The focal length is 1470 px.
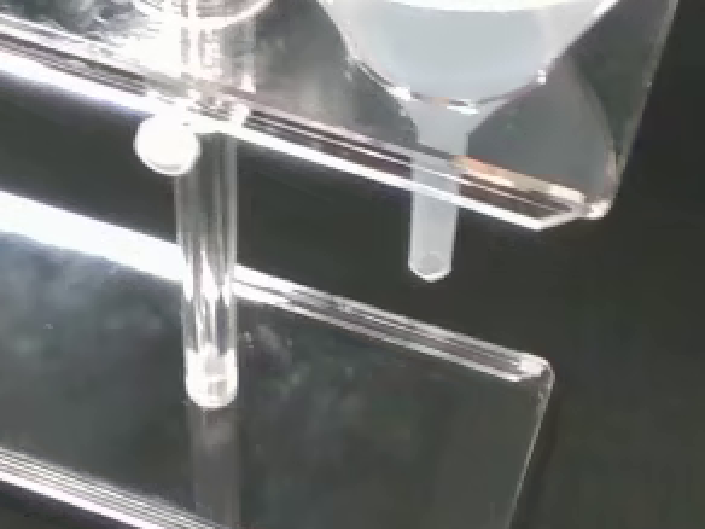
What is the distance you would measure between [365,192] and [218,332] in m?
0.110

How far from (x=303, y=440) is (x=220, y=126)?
0.168 m

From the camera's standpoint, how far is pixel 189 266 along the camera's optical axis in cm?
39.8

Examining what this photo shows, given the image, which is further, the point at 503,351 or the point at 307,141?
the point at 503,351

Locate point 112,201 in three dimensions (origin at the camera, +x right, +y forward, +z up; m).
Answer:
(-0.083, 0.507, 0.022)

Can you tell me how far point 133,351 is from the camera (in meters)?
0.469

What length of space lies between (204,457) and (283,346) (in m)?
0.048

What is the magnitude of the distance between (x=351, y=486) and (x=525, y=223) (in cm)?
16.9

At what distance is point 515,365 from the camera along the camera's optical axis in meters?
0.475

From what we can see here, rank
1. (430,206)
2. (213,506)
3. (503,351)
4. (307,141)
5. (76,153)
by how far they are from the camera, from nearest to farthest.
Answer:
(307,141), (430,206), (213,506), (503,351), (76,153)

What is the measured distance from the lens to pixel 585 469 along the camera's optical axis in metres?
0.453

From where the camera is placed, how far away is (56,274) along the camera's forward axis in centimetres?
48.6

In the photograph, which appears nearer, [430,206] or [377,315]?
[430,206]

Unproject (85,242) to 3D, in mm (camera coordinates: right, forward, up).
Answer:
(-90, 495, 7)

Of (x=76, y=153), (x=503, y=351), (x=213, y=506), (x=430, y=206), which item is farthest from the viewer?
(x=76, y=153)

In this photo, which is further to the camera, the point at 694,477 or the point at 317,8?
the point at 694,477

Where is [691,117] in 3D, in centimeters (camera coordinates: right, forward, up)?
(12.2, 54.5, 5.3)

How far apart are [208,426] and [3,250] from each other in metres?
0.099

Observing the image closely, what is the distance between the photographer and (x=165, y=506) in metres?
0.437

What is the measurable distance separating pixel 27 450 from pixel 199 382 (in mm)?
56

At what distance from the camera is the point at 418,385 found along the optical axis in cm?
46.8

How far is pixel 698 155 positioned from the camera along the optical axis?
534 mm

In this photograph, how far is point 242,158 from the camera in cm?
52.7
